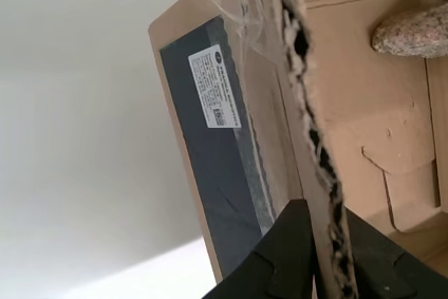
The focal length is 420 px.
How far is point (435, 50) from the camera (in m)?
0.270
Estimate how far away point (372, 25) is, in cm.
27.6
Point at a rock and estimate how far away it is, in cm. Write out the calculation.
Position in the image: (442, 31)
Opposite edges: (422, 10), (435, 56)
Size in the image = √((435 − 422)² + (56 − 10)²) = 48 px
Real size ≈ 3.1 cm
Distance from the camera = focal length × real size ÷ size in the image = 420 × 3.1 ÷ 48 = 27.1 cm
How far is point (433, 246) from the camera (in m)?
0.314
